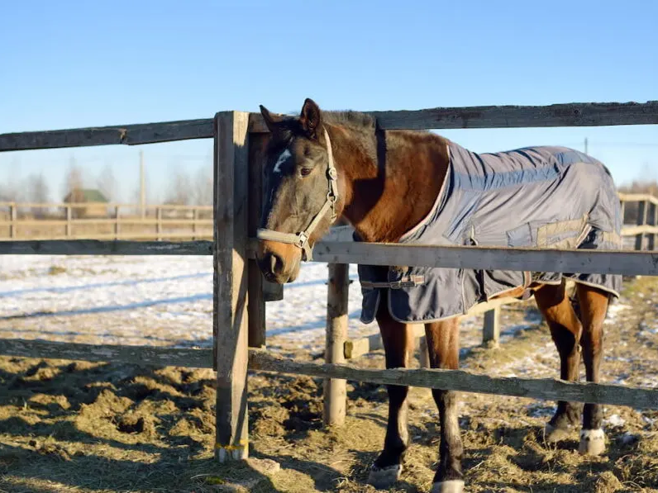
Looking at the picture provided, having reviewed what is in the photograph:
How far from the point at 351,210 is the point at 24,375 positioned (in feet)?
12.1

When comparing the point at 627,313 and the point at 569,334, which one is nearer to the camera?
the point at 569,334

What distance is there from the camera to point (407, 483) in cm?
325

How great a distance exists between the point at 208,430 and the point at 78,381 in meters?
1.74

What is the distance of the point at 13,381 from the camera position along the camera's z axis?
508cm

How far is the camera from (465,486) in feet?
10.4

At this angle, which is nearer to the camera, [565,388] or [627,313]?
[565,388]

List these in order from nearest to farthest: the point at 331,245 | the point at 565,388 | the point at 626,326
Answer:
the point at 565,388 < the point at 331,245 < the point at 626,326

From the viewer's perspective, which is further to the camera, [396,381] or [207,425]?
[207,425]

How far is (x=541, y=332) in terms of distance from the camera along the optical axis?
7.40 meters

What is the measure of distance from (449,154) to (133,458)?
8.22 ft

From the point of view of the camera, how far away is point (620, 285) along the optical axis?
14.1ft

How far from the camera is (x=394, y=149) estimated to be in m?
3.24

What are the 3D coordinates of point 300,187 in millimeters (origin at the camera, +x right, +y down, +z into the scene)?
(-137, -284, 2920)

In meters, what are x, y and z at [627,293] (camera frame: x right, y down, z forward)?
(5.23, 0.83, 10.39)

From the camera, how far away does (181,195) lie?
74.4 m

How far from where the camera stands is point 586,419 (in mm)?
3753

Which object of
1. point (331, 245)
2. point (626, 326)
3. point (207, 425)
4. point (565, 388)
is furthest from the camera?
point (626, 326)

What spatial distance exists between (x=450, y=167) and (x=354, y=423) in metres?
2.07

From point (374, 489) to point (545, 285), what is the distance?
81.2 inches

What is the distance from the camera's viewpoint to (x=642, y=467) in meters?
3.27

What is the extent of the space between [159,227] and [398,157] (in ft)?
60.4

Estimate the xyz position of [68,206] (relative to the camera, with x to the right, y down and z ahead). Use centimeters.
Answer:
(-784, -119, 1838)
